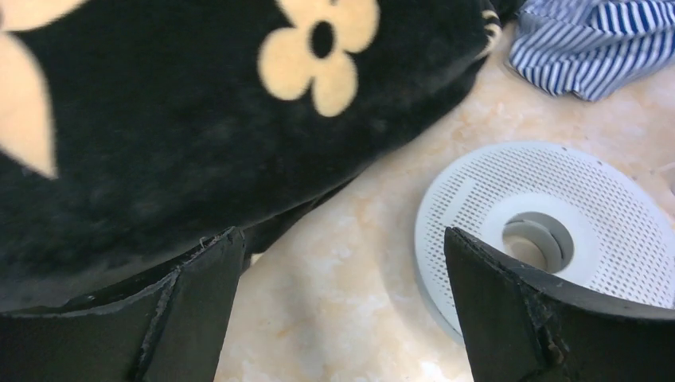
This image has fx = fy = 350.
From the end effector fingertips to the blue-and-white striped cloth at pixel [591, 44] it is 0.425 m.
